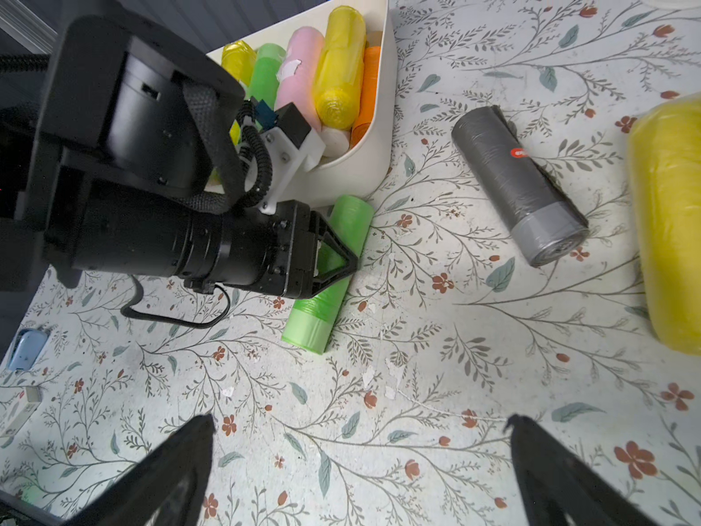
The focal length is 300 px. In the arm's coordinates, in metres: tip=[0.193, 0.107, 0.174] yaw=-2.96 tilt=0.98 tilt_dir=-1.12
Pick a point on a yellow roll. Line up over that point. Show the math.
Yellow roll: pixel (694, 222)
Going straight down, the gripper lands at: (445, 429)
Offset right in the image ≈ 0.173 m
Offset up in the image ≈ 0.110 m
Image right, in the arm's axes = (cos(yaw), sin(yaw)) = (cos(-2.96), sin(-2.96)) = (-0.984, -0.181)
Image up, in the arm's axes = (-sin(yaw), cos(yaw)) = (0.181, -0.984)
Move = offset right * image right + offset up * image up = 0.173 * (-0.984, -0.181) + 0.110 * (0.181, -0.984) = (-0.150, -0.140) m
Target = tip + move = (0.193, 0.107) + (-0.150, -0.140) = (0.043, -0.033) m
Distance to move = sqrt((-0.150)^2 + (-0.140)^2) = 0.205 m
Lined up to begin with (within 0.02 m)? 0.205 >= 0.02, so no
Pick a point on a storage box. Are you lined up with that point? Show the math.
Storage box: pixel (365, 162)
Going straight down, the gripper lands at: (445, 429)
Offset right in the image ≈ -0.042 m
Offset up in the image ≈ 0.215 m
Image right, in the arm's axes = (cos(yaw), sin(yaw)) = (cos(-2.96), sin(-2.96)) = (-0.984, -0.181)
Image up, in the arm's axes = (-sin(yaw), cos(yaw)) = (0.181, -0.984)
Move = offset right * image right + offset up * image up = -0.042 * (-0.984, -0.181) + 0.215 * (0.181, -0.984) = (0.080, -0.204) m
Target = tip + move = (0.193, 0.107) + (0.080, -0.204) = (0.273, -0.097) m
Distance to move = sqrt(0.080^2 + (-0.204)^2) = 0.219 m
Lined up (within 0.02 m)? 0.219 >= 0.02, so no
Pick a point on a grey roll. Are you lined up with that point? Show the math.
Grey roll: pixel (519, 185)
Going straight down, the gripper lands at: (445, 429)
Offset right in the image ≈ 0.084 m
Offset up in the image ≈ 0.166 m
Image right, in the arm's axes = (cos(yaw), sin(yaw)) = (cos(-2.96), sin(-2.96)) = (-0.984, -0.181)
Image up, in the arm's axes = (-sin(yaw), cos(yaw)) = (0.181, -0.984)
Move = offset right * image right + offset up * image up = 0.084 * (-0.984, -0.181) + 0.166 * (0.181, -0.984) = (-0.053, -0.179) m
Target = tip + move = (0.193, 0.107) + (-0.053, -0.179) = (0.140, -0.072) m
Distance to move = sqrt((-0.053)^2 + (-0.179)^2) = 0.187 m
Lined up (within 0.02 m)? 0.187 >= 0.02, so no
